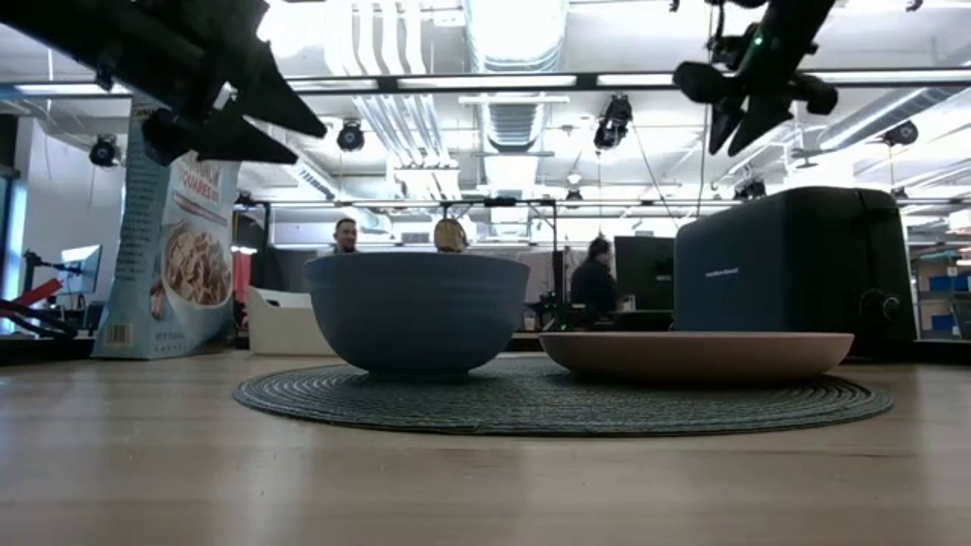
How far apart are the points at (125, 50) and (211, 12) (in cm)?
7.2
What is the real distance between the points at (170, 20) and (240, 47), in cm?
10.3
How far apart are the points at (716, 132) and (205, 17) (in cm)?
53.9
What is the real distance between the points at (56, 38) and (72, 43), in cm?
0.8
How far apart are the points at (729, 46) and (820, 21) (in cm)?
9.2
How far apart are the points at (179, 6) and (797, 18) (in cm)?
55.2
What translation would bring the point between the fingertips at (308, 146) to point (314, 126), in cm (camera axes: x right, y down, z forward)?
1.5, -0.8, -2.9
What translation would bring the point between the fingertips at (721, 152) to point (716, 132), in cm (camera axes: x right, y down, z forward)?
-1.9, -1.7, -2.9
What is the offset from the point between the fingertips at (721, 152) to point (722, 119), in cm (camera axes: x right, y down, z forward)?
-1.8, -2.9, -4.1
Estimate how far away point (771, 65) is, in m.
0.526
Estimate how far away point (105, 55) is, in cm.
32.3
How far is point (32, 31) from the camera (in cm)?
31.3
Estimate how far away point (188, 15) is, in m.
0.354
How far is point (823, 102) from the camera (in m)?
0.559
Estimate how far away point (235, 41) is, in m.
0.304
